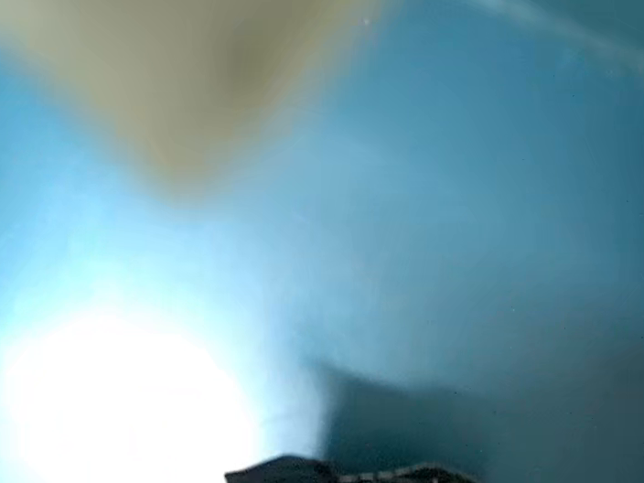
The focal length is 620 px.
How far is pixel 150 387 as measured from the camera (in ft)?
0.404

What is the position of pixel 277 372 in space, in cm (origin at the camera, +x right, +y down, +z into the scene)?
(-0.8, 2.3, 12.0)

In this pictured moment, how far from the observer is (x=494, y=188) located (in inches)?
4.35

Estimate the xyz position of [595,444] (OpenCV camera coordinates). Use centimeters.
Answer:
(5.1, 3.5, 11.6)

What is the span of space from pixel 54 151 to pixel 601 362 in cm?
11.1

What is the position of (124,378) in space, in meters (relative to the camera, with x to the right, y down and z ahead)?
(-0.038, 0.025, 0.124)

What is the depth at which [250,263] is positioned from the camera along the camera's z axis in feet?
0.388

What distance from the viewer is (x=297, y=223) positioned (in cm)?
11.6

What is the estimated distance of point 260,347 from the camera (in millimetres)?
120

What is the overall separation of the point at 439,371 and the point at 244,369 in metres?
0.037

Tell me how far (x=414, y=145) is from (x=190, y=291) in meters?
0.050

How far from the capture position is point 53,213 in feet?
0.402

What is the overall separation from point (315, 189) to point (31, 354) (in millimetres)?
65

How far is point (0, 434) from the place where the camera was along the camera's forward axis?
0.419 feet

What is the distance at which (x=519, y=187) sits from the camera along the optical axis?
110mm

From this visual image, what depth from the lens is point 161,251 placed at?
120 mm

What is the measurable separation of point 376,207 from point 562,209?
3.4 centimetres

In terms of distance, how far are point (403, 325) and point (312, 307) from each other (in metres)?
0.017
